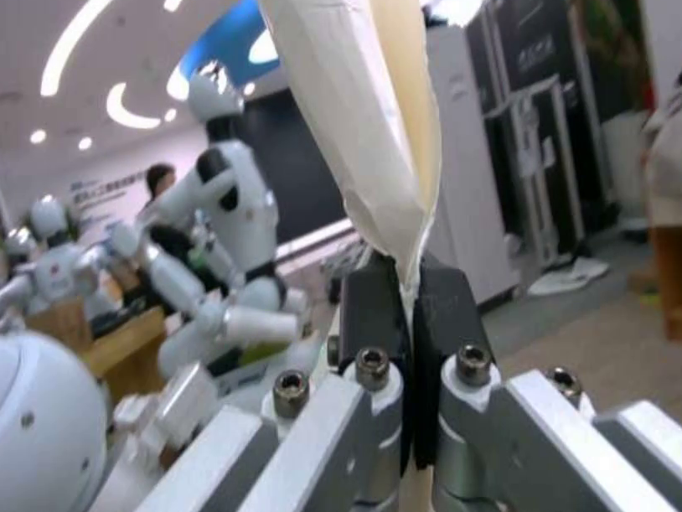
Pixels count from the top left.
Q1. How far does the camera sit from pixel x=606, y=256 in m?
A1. 1.96m

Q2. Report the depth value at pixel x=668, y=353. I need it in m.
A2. 1.14m

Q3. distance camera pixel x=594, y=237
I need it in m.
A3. 2.29m

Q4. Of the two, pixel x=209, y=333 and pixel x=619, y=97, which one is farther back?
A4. pixel x=619, y=97

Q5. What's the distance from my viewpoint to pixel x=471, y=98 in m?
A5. 1.85m

